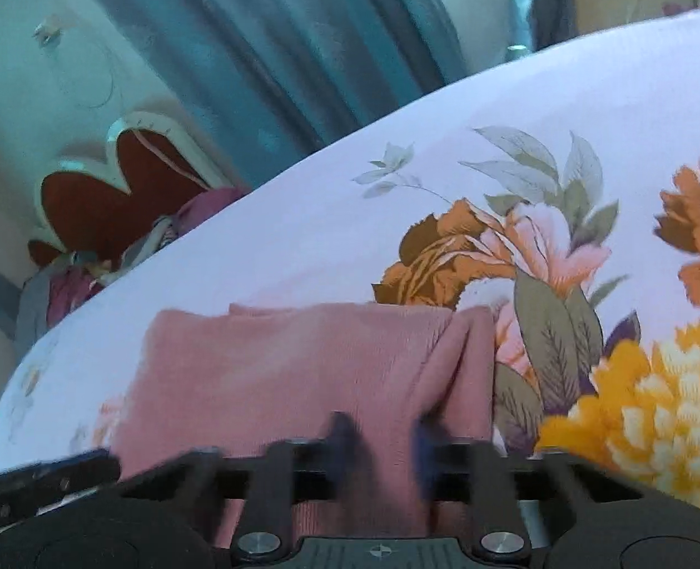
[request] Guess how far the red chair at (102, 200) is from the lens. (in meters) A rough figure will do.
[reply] 1.53m
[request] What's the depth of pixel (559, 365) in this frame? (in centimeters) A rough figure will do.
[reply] 15cm
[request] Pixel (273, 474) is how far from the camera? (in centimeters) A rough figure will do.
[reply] 8cm
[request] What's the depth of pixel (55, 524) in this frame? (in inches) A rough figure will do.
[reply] 2in
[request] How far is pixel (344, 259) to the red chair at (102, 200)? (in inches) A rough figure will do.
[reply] 66in
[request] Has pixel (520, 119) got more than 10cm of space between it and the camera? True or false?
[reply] true
